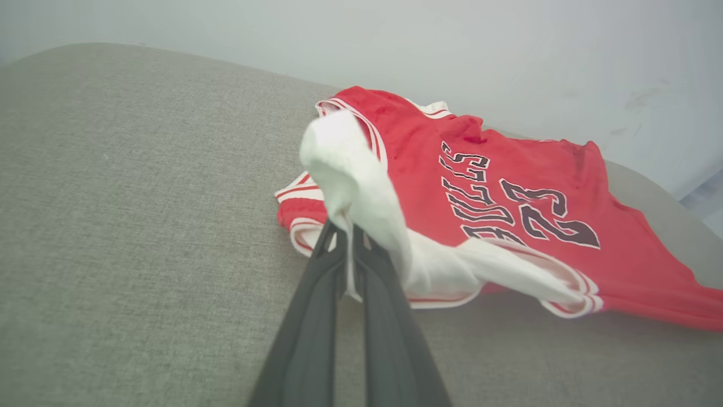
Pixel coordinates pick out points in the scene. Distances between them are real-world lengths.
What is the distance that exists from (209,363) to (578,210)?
1.192ft

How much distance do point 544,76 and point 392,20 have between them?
35.8 cm

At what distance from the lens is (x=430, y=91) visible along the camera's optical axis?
611 millimetres

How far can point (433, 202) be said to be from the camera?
0.806 ft

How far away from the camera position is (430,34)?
53.3 cm

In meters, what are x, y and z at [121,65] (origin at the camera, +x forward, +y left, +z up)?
(0.310, 0.275, 0.146)

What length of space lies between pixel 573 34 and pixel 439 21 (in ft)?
0.92

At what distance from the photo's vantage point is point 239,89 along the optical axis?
0.33 meters

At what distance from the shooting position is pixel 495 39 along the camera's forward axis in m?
0.54

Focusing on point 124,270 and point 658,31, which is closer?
point 124,270

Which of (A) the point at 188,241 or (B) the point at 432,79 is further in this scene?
(B) the point at 432,79

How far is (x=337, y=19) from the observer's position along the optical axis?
0.51m

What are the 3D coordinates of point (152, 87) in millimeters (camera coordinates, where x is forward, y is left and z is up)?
(286, 218, 110)

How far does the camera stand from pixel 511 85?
23.90 inches

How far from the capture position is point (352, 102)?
12.74 inches

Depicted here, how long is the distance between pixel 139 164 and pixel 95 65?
207 millimetres

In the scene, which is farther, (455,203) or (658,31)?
(658,31)

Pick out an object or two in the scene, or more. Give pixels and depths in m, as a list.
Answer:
- garment (508, 170): 0.330 m
